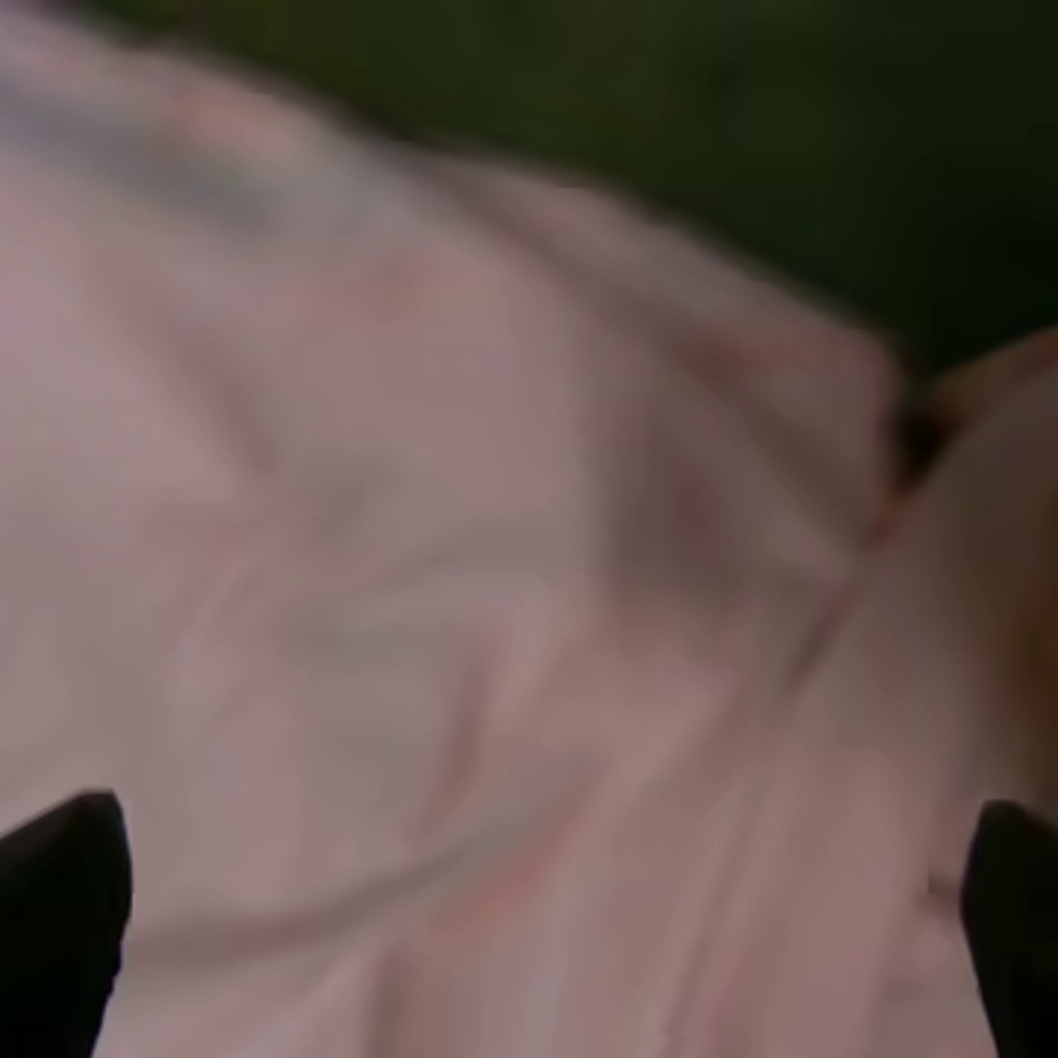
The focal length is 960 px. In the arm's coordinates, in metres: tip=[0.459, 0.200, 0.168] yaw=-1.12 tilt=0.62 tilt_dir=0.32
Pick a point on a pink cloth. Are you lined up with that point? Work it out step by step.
Pink cloth: at (233, 468)
Going straight down, the gripper lands at: (490, 764)
Error right in the picture ≈ -0.076 m
Error up in the picture ≈ 0.082 m
Picture right, in the arm's axes = (cos(yaw), sin(yaw)) = (cos(-1.12), sin(-1.12)) = (0.436, -0.900)
Picture up, in the arm's axes = (-sin(yaw), cos(yaw)) = (0.900, 0.436)
Move = error right · picture right + error up · picture up = -0.076 · (0.436, -0.900) + 0.082 · (0.900, 0.436) = (0.041, 0.104) m
Target = tip + move = (0.459, 0.200) + (0.041, 0.104) = (0.500, 0.304) m
Length of the move = √(0.041² + 0.104²) = 0.112 m
Lined up (within 0.02 m)? 0.112 ≥ 0.02, so no
